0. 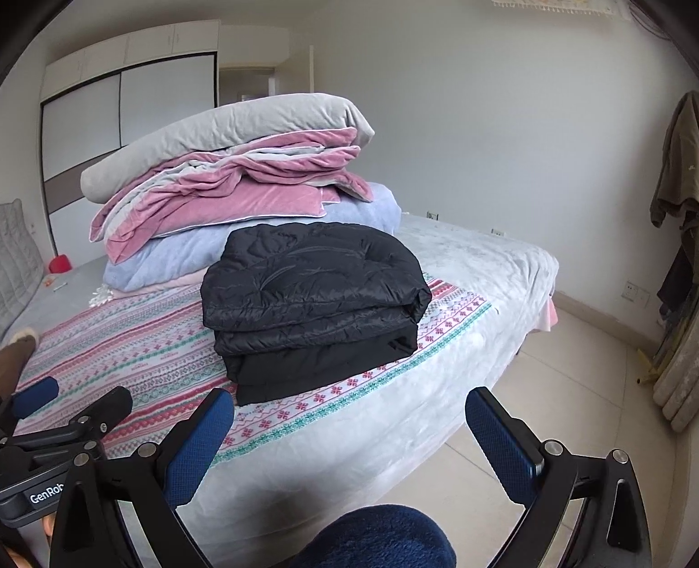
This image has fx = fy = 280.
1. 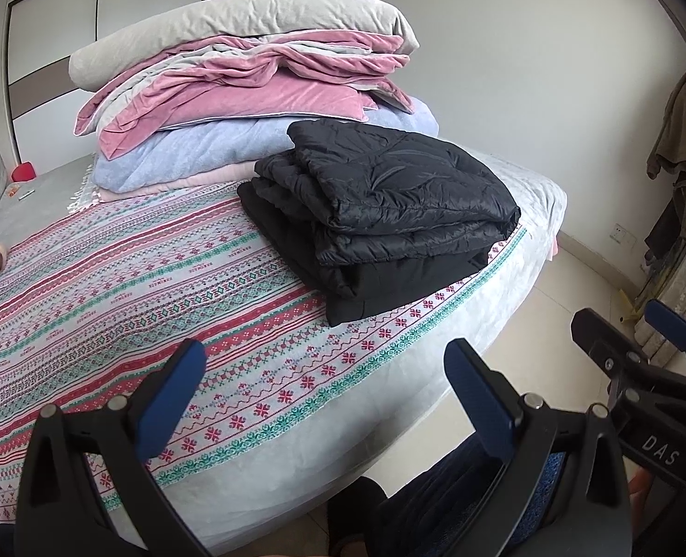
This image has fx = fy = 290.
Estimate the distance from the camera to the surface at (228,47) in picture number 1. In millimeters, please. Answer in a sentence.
From the look of it, the surface at (228,47) in picture number 1 is 456 millimeters from the camera.
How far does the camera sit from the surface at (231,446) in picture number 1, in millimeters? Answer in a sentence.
From the lens, the surface at (231,446) in picture number 1 is about 222 millimeters away.
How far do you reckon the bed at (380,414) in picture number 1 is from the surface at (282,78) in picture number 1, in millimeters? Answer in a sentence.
A string stretched from the bed at (380,414) in picture number 1 to the surface at (282,78) in picture number 1 would measure 689 millimeters.
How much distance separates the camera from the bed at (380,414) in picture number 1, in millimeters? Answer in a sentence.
The bed at (380,414) in picture number 1 is at a depth of 306 millimeters.
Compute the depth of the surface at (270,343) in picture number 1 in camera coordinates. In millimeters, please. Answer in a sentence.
Along the camera's viewing axis, the surface at (270,343) in picture number 1 is 316 millimeters out.
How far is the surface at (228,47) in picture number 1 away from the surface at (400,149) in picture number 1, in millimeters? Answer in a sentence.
The Euclidean distance from the surface at (228,47) in picture number 1 to the surface at (400,149) in picture number 1 measures 499 millimeters.
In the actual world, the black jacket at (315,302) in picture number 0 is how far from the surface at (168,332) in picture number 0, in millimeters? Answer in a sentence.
A string stretched from the black jacket at (315,302) in picture number 0 to the surface at (168,332) in picture number 0 would measure 421 millimeters.
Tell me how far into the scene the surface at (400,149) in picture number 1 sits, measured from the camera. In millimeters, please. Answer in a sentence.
From the lens, the surface at (400,149) in picture number 1 is about 359 millimeters away.
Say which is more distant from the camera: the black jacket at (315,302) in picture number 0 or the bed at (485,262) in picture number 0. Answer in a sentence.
Checking the black jacket at (315,302) in picture number 0 against the bed at (485,262) in picture number 0, the farther from the camera turns out to be the bed.
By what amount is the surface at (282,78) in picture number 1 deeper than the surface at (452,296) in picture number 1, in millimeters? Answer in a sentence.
Relative to the surface at (452,296) in picture number 1, the surface at (282,78) in picture number 1 is further back by 126 millimeters.
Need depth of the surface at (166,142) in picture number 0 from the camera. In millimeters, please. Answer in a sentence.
Measured from the camera, the surface at (166,142) in picture number 0 is 590 millimeters away.
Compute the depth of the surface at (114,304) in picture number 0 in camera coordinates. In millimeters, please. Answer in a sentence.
The image puts the surface at (114,304) in picture number 0 at a depth of 652 millimeters.
